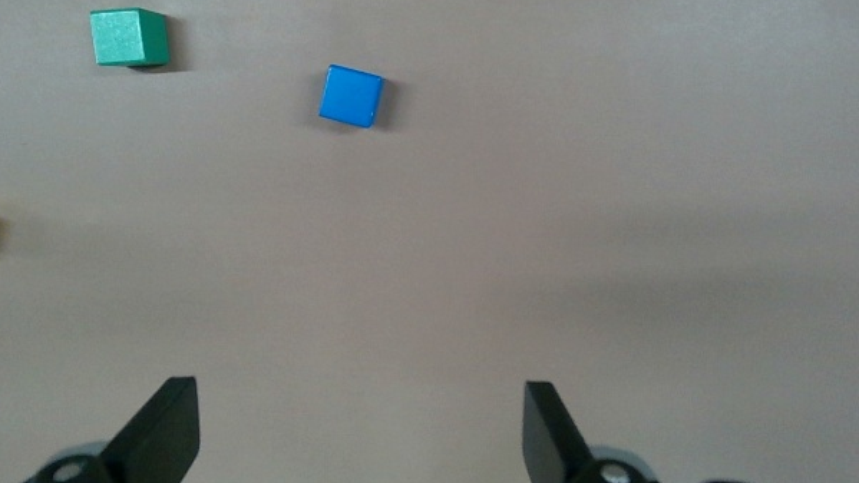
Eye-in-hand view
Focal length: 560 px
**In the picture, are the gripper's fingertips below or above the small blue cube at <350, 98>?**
below

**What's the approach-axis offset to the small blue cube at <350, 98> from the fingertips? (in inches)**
approximately 14.2 inches

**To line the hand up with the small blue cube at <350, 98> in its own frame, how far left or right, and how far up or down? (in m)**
left 0.035 meters / up 0.106 meters

